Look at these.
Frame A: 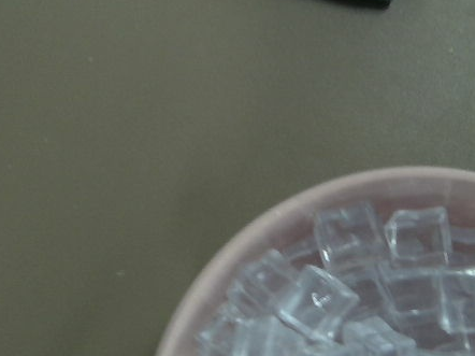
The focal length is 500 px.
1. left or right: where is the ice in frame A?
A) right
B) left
A
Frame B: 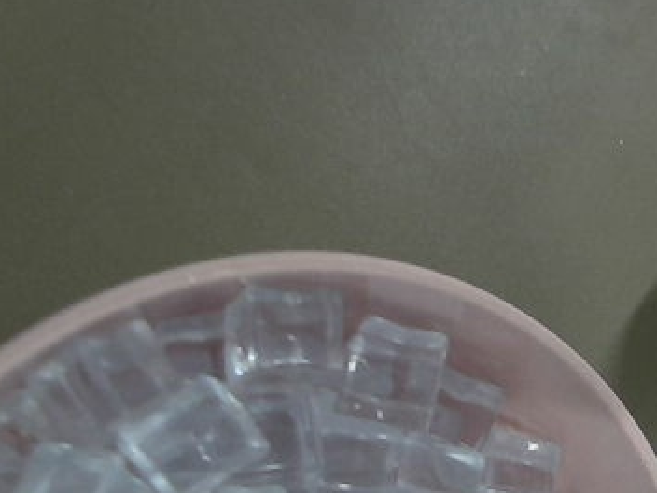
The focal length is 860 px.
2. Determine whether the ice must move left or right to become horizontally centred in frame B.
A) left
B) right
B
